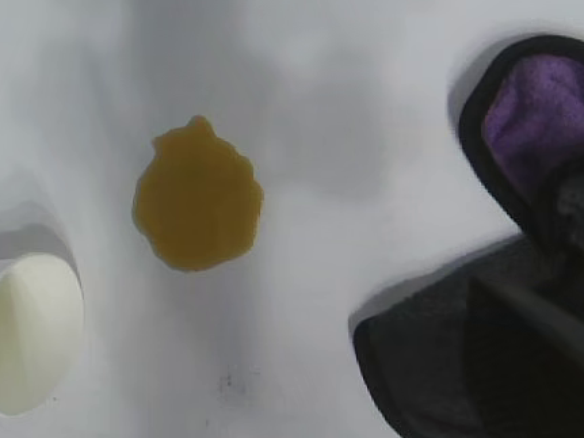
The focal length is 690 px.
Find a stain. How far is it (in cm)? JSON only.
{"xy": [197, 197], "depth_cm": 31.6}
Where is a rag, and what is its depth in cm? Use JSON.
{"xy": [420, 350], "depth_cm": 26.3}
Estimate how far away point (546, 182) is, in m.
0.235
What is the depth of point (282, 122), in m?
0.301
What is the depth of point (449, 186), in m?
0.273
